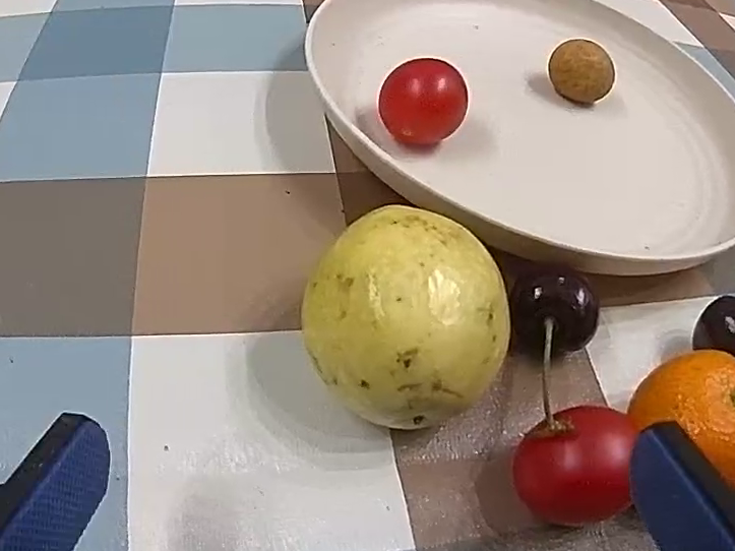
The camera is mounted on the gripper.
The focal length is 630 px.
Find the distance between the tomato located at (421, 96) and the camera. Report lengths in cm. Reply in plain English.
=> The z-distance from the camera to the tomato located at (421, 96) is 20.9 centimeters.
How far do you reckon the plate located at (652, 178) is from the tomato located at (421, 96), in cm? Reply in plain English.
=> Going straight from the plate located at (652, 178) to the tomato located at (421, 96) covers 10.7 centimeters.
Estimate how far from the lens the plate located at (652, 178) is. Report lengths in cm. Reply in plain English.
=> Relative to the camera, the plate located at (652, 178) sits at a depth of 24.0 centimeters.
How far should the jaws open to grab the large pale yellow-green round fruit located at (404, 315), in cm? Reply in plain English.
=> The real width of the large pale yellow-green round fruit located at (404, 315) is roughly 4.7 centimeters.
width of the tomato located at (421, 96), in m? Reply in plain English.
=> The span of the tomato located at (421, 96) from edge to edge is 0.032 meters.
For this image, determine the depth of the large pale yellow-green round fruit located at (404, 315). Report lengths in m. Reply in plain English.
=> The camera is separated from the large pale yellow-green round fruit located at (404, 315) by 0.126 meters.
